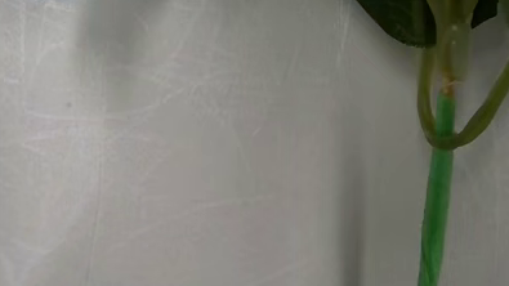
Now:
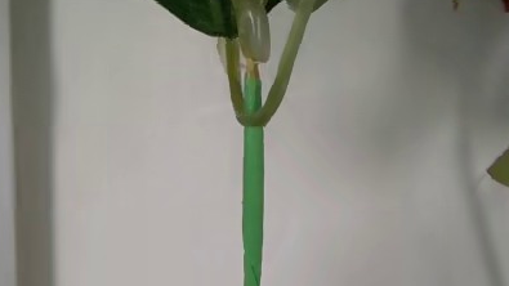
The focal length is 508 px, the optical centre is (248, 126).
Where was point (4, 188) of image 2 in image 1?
out of view
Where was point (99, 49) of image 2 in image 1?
out of view
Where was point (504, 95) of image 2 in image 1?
out of view
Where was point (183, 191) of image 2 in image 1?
out of view
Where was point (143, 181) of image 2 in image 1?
out of view
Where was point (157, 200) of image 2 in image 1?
out of view
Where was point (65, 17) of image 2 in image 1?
out of view
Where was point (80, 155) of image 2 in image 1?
out of view
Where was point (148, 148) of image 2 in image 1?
out of view
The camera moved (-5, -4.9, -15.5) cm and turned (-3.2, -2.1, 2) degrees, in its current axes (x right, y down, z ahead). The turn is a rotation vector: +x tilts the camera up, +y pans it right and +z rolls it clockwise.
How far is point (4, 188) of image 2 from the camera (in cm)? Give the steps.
Same point in image 1: out of view, so can't triangulate
Depth by eye ≈ 23.2 cm
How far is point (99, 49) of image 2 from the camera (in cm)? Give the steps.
Same point in image 1: out of view, so can't triangulate
Depth by eye ≈ 24.8 cm
